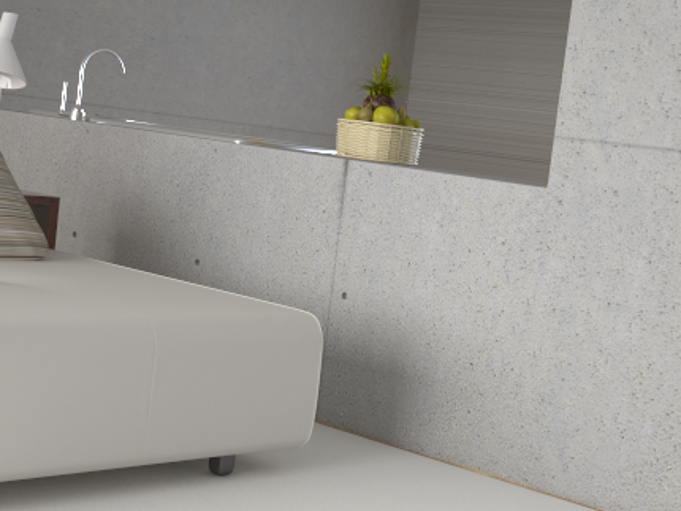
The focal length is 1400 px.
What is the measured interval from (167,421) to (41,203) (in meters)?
1.77

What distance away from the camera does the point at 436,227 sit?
16.4 ft

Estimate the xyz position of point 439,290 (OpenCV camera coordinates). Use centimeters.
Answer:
(35, 12, 499)

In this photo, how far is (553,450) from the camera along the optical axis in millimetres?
4627

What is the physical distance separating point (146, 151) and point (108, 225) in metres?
0.41

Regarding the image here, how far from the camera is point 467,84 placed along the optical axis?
400 inches

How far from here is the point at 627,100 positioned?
4.46m

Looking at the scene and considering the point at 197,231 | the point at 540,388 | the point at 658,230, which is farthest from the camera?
the point at 197,231

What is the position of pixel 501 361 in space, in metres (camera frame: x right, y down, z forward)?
(0.55, 0.37, 4.79)

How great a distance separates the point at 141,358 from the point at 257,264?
169 centimetres

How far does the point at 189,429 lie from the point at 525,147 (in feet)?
19.8

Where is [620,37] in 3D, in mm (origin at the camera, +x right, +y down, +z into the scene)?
(905, -708, 4484)

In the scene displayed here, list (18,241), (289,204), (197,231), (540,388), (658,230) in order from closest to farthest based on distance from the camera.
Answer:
(658,230) < (540,388) < (18,241) < (289,204) < (197,231)

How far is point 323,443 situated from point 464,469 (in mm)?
523

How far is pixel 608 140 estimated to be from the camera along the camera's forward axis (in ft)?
14.8

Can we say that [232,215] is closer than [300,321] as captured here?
No

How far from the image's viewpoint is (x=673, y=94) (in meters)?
4.34

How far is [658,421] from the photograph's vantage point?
435cm

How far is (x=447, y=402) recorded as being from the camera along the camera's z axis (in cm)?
495

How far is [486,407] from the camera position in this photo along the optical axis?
4.83 meters

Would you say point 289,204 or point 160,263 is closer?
point 289,204

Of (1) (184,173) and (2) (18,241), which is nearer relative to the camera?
(2) (18,241)

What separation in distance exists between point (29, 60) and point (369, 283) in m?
3.76
